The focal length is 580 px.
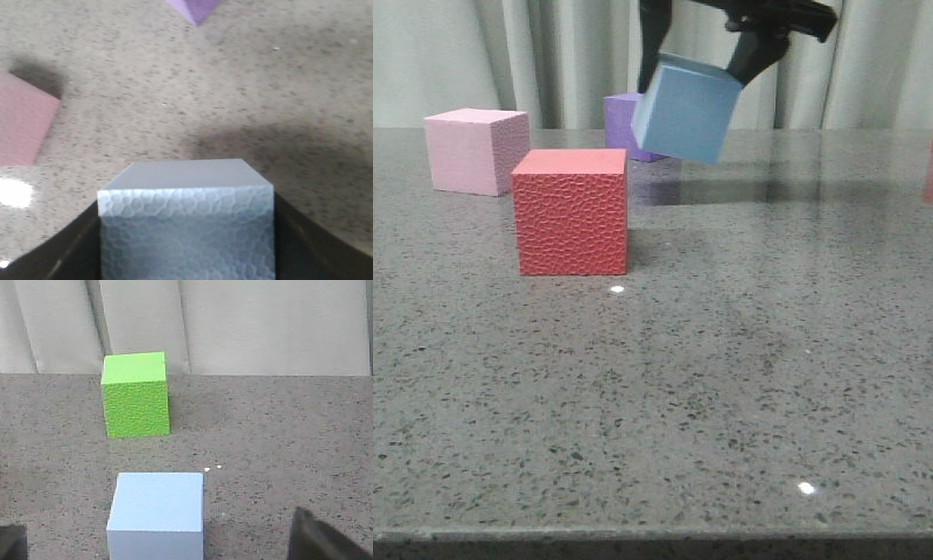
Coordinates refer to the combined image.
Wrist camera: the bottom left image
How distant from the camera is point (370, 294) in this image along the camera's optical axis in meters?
0.62

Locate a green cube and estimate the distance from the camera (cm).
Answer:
[135, 391], 52.9 cm

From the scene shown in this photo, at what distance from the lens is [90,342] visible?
25.81 inches

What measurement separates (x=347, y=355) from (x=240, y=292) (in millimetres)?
135

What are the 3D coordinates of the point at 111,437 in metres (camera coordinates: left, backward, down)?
(0.073, -0.557, 0.017)

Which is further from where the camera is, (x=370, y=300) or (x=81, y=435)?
(x=370, y=300)

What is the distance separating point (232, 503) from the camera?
468mm

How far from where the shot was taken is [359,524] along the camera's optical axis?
44.3 centimetres

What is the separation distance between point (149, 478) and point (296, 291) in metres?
0.31

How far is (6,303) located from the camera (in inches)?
25.53

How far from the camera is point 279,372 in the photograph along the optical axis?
659 mm

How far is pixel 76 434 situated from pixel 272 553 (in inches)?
9.40

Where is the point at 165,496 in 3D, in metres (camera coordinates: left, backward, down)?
(0.014, -0.382, 0.051)

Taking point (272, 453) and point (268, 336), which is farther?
point (268, 336)

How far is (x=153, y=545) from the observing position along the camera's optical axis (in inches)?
14.20

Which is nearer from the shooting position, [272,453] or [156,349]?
[272,453]

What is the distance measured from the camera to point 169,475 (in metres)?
0.40

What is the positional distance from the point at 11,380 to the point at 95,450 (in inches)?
7.51
